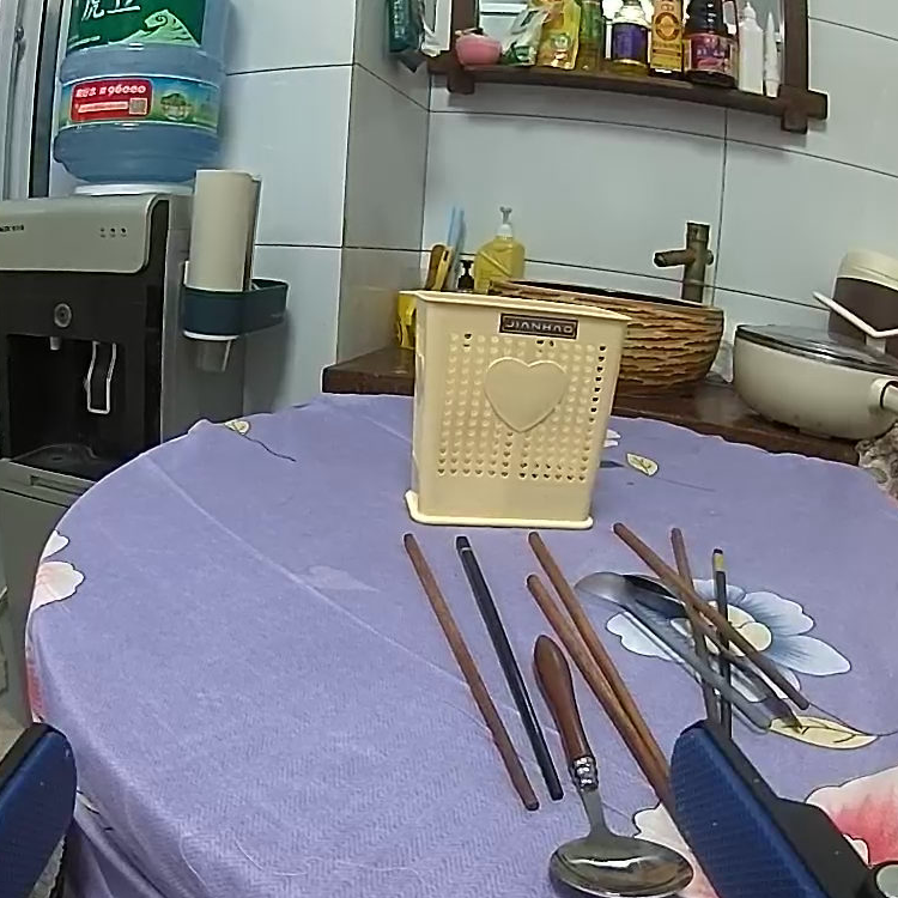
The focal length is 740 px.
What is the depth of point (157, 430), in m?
1.00
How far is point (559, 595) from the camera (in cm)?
41.5
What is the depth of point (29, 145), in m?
1.04
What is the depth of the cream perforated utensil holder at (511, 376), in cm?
51.4
